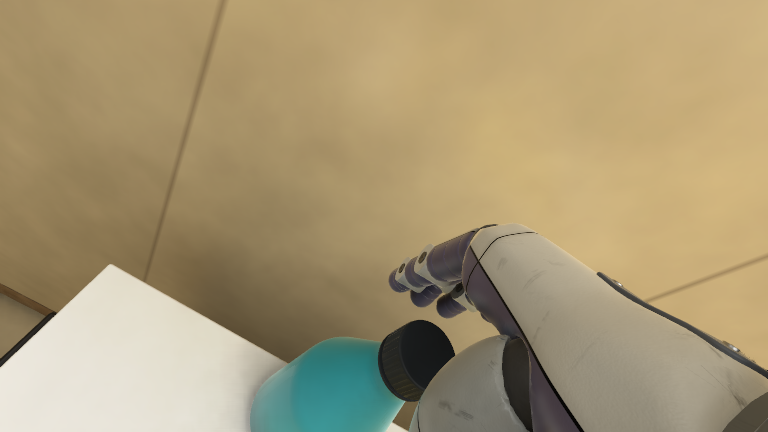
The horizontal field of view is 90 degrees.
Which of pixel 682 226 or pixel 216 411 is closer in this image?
pixel 216 411

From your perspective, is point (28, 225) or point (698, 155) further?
point (28, 225)

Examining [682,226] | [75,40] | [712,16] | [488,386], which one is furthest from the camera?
[75,40]

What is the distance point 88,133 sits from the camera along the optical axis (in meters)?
0.43

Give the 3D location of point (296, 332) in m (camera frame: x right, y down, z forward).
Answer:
(-0.139, 0.185, 0.609)

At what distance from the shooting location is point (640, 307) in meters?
0.08

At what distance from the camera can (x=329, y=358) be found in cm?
20.3

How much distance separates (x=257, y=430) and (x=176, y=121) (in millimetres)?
296

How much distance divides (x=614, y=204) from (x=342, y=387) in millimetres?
257

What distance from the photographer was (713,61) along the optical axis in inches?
9.06

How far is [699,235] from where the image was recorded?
1.008 feet

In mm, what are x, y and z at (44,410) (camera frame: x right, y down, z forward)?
(-185, 106, 210)

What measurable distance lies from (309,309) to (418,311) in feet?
0.55

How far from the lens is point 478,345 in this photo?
0.324 ft

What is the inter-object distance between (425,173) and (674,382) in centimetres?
28.5

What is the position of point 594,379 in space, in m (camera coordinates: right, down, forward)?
(0.039, 0.030, 0.071)

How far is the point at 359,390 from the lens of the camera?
18.2 cm

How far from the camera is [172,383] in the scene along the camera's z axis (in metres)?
0.25

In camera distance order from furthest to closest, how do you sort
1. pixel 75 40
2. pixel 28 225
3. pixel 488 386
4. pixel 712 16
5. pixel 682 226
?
1. pixel 28 225
2. pixel 75 40
3. pixel 682 226
4. pixel 712 16
5. pixel 488 386

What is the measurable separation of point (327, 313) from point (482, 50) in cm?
40.6

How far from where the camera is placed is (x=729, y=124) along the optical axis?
250 mm

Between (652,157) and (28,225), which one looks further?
(28,225)

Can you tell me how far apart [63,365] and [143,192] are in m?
0.30
